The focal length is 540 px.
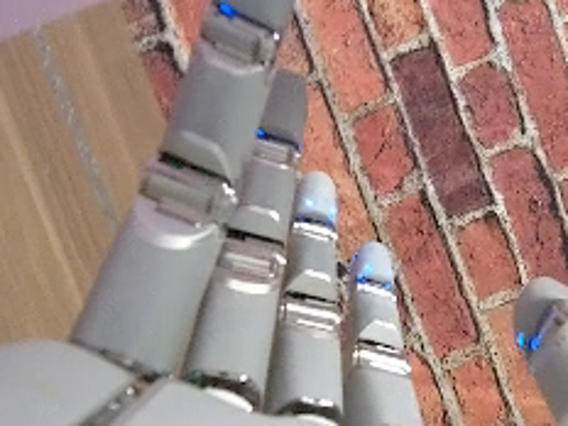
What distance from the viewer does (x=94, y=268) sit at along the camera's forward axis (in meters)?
0.33

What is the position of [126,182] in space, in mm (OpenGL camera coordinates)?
(-114, 18, -446)

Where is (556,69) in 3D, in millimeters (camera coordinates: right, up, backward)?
(320, 155, -612)

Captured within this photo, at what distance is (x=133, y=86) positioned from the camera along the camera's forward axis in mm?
582

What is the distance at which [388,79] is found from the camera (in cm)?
63.4

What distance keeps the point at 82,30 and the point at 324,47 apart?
0.26 m

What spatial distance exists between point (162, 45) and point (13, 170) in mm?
398

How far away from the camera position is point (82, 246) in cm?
33.0

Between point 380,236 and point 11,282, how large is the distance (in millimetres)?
434

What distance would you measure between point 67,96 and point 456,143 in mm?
404

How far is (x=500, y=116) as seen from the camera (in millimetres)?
616

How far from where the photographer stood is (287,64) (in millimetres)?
648

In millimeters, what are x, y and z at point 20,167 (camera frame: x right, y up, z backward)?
(-126, 18, -303)

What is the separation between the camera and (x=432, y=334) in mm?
608

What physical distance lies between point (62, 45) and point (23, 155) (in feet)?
0.49

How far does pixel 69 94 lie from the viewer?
1.337ft

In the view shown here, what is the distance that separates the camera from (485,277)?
60.6 cm

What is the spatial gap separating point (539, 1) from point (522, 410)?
443mm
